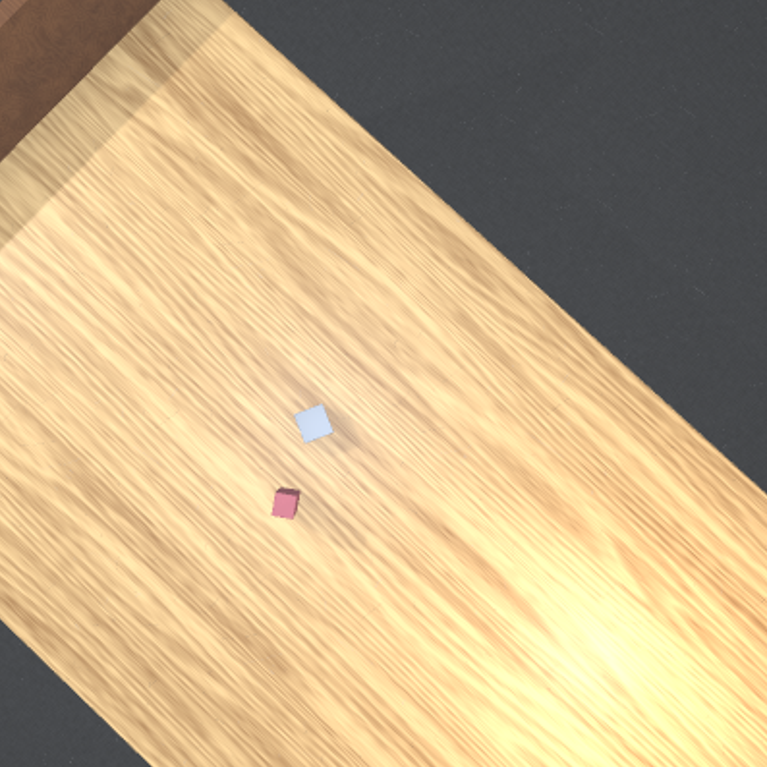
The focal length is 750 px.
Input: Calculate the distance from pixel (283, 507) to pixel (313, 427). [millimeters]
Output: 109
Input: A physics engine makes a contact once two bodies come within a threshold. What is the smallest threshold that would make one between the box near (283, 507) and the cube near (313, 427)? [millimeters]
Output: 59
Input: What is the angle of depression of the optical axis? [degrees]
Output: 85
